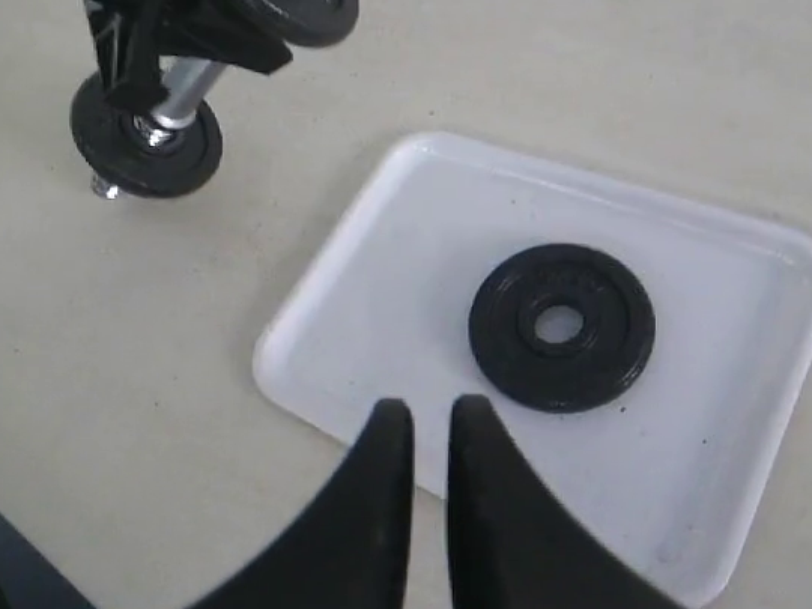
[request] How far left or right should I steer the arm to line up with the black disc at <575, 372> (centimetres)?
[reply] right 7
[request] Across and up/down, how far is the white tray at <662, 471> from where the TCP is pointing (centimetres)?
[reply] right 11, then down 14
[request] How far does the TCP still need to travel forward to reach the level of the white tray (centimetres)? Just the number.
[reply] 18
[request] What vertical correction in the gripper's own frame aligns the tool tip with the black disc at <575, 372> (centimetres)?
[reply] down 11
